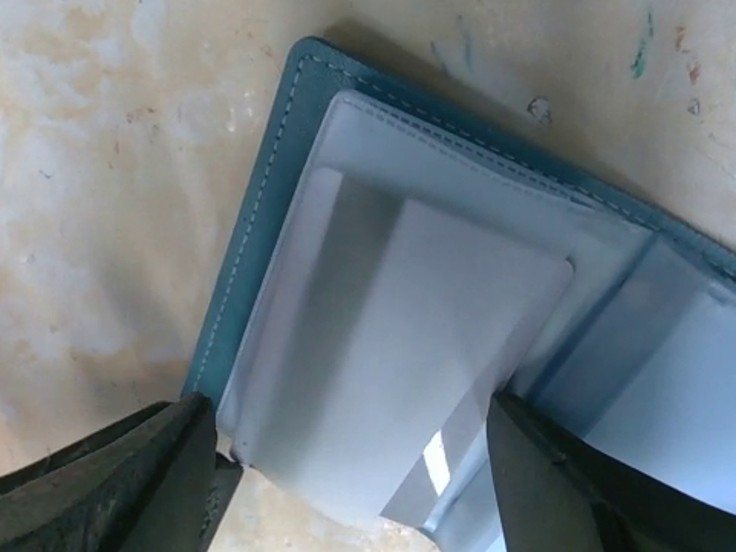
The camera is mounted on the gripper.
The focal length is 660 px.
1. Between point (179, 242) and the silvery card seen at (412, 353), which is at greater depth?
Point (179, 242)
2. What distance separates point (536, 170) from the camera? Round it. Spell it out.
Twelve centimetres
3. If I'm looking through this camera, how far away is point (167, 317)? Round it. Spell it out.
Seventeen centimetres
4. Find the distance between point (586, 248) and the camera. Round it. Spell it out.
Twelve centimetres
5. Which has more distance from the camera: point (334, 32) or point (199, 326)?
Point (199, 326)
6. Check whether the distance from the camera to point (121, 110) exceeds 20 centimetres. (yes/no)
No
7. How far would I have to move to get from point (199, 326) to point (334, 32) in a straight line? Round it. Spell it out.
Eight centimetres
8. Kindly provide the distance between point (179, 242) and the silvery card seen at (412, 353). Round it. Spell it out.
Six centimetres
